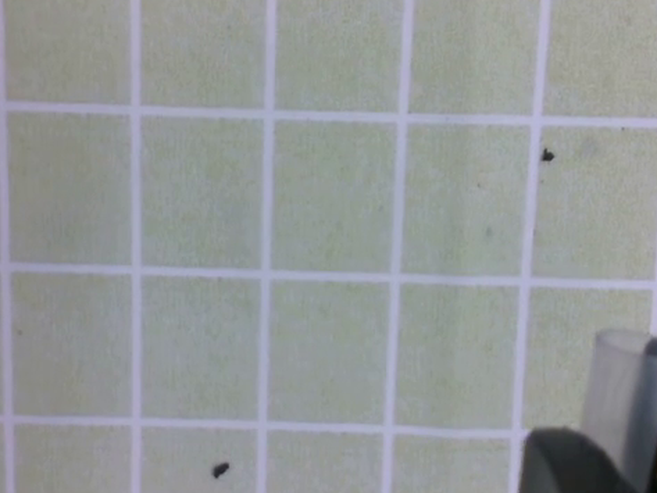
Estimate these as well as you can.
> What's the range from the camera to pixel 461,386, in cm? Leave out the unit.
26.2
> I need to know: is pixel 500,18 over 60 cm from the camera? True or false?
false
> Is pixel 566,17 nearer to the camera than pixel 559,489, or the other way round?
pixel 559,489
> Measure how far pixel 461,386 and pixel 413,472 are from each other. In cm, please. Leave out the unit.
3.1
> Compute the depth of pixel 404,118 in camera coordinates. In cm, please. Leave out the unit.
25.5
